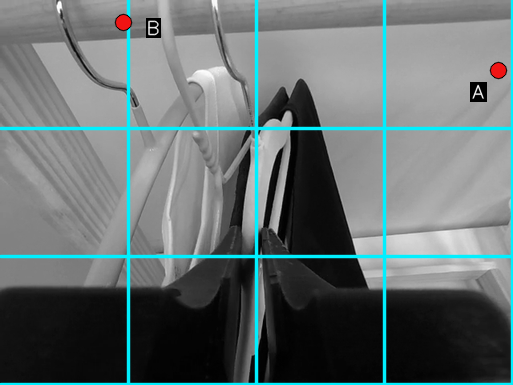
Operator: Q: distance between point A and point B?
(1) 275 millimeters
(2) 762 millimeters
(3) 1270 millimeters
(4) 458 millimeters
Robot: 4
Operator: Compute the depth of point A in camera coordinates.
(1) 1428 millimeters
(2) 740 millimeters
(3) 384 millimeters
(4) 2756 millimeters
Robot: 3
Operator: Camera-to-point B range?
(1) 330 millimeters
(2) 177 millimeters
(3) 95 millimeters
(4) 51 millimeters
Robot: 3
